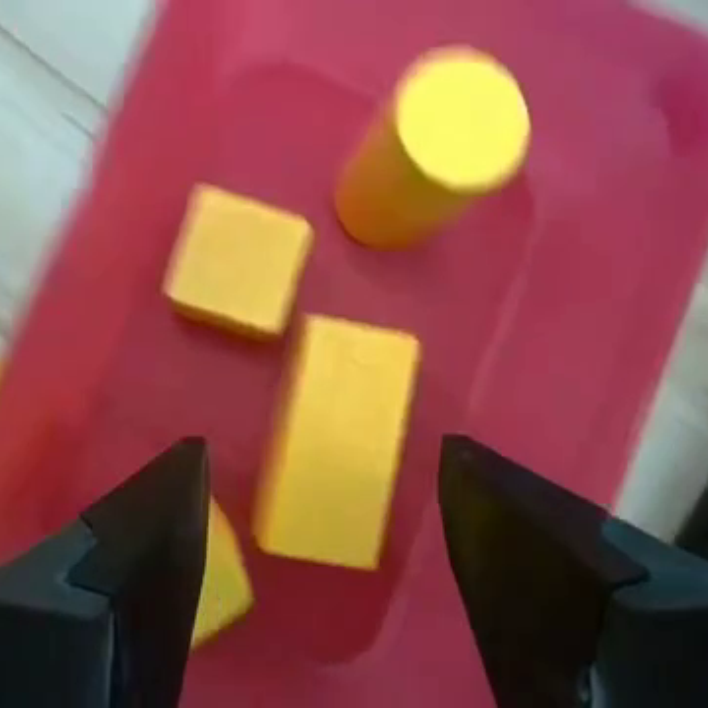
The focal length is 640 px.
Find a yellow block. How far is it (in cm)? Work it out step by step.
Pixel: (325, 492)
Opposite edges: (312, 559), (361, 325)
Apparent size = √((361 - 312)² + (559 - 325)²) = 239 px
Real size ≈ 5.8 cm
Distance from the camera = focal length · real size / apparent size = 640 · 5.8 / 239 = 15.5 cm
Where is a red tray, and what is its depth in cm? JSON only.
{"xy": [539, 295], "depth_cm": 19.5}
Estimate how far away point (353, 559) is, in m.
0.151
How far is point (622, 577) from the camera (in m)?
0.062
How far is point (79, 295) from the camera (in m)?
0.177
